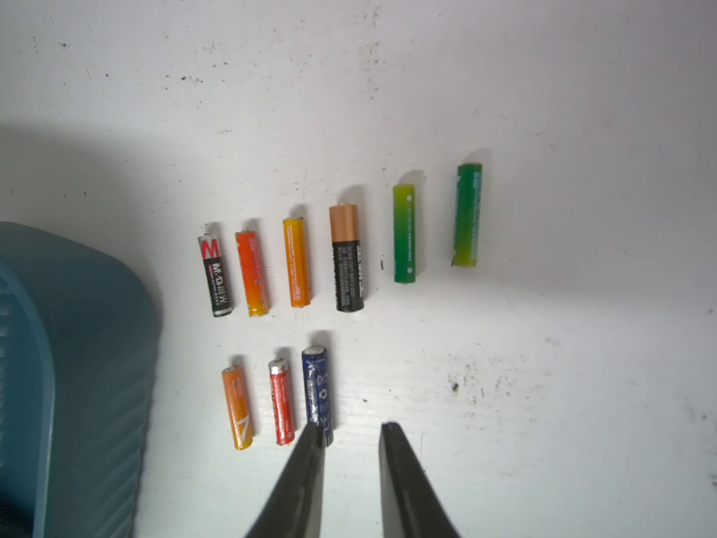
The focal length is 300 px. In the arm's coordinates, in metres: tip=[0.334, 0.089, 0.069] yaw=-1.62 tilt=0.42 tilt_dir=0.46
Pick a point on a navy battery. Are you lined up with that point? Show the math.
Navy battery: at (318, 391)
Where the gripper would land: (370, 359)
Gap right in the image ≈ -0.025 m
Gap up in the image ≈ -0.014 m
Image right, in the arm's axes = (cos(yaw), sin(yaw)) = (cos(-1.62), sin(-1.62)) = (-0.049, -0.999)
Image up, in the arm's axes = (-sin(yaw), cos(yaw)) = (0.999, -0.049)
Move = gap right × image right + gap up × image up = -0.025 × (-0.049, -0.999) + (-0.014) × (0.999, -0.049) = (-0.013, 0.026) m
New position = tip + move = (0.334, 0.089) + (-0.013, 0.026) = (0.321, 0.115) m
Distance to move = √((-0.013)² + 0.026²) = 0.029 m
Lined up (within 0.02 m)? 0.029 ≥ 0.02, so no
